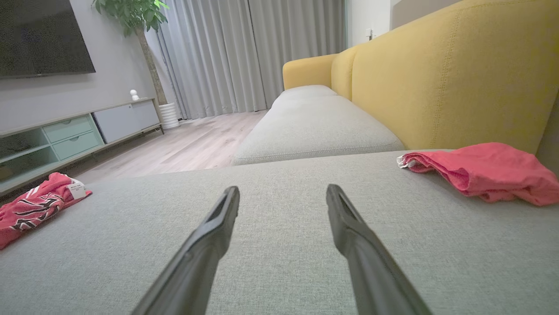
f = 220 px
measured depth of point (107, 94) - 2.49 m
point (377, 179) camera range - 0.35 m
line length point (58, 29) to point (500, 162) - 3.21 m
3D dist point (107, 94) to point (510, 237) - 3.39 m
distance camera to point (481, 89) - 0.48 m
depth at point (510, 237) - 0.22 m
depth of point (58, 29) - 1.89 m
